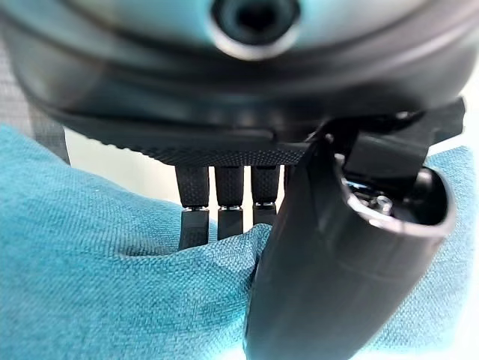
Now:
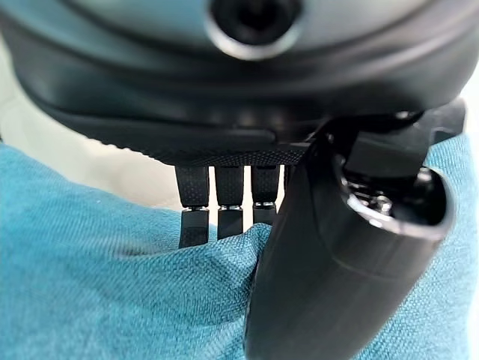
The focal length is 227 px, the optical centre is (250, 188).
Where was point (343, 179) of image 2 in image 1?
on the gripper
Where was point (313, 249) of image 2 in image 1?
on the gripper
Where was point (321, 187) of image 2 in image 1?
on the gripper
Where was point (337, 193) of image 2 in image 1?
on the gripper
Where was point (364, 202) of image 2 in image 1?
on the gripper
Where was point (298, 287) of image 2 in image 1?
on the gripper
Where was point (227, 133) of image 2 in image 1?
on the gripper
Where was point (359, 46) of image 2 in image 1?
on the gripper
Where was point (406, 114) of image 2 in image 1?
on the gripper
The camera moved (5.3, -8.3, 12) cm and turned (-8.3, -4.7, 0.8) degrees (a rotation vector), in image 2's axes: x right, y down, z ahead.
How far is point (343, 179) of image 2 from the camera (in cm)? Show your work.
Match in image 1: it moves with the camera, so can't triangulate
Depth by eye ≈ 6.4 cm
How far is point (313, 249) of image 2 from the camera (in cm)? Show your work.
Match in image 1: it moves with the camera, so can't triangulate
Depth by eye ≈ 7.3 cm
